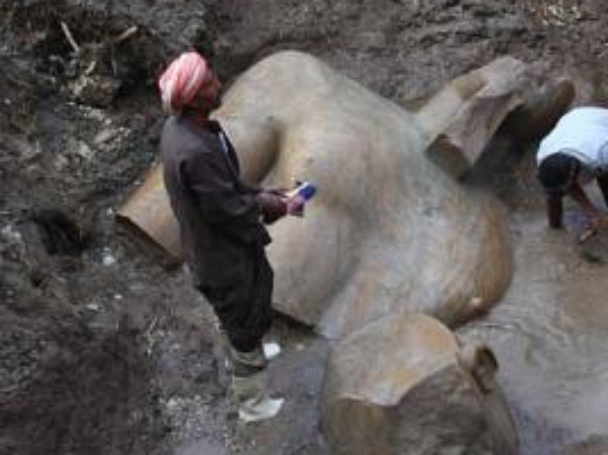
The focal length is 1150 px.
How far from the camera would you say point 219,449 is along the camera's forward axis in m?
4.70

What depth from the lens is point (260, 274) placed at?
4.53m

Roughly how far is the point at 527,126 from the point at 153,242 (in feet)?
6.43

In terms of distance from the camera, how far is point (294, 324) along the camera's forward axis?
506 centimetres

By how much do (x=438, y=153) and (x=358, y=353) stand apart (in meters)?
1.38

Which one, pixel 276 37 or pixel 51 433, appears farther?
pixel 276 37

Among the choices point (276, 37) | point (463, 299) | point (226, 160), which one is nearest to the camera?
point (226, 160)

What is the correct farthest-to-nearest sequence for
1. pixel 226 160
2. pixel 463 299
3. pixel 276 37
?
pixel 276 37
pixel 463 299
pixel 226 160

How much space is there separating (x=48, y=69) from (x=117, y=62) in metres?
0.36

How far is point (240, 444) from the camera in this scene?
185 inches

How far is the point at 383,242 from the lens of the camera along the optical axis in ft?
16.8

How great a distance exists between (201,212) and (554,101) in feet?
7.85

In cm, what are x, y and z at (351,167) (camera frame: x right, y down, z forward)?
(22, -27, 516)

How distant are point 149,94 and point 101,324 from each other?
138cm

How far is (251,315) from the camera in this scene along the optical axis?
4.54m

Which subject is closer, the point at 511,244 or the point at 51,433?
the point at 51,433

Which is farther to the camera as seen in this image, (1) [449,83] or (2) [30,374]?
(1) [449,83]

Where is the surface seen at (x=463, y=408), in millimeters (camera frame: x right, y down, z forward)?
(565, 635, 4122)

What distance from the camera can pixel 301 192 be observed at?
4.39 m

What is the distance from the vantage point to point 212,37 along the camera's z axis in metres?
6.05

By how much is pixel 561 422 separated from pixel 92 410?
1882 mm

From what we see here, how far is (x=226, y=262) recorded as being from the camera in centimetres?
436

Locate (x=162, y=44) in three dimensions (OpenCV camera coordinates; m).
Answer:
(-0.71, -0.92, 5.76)
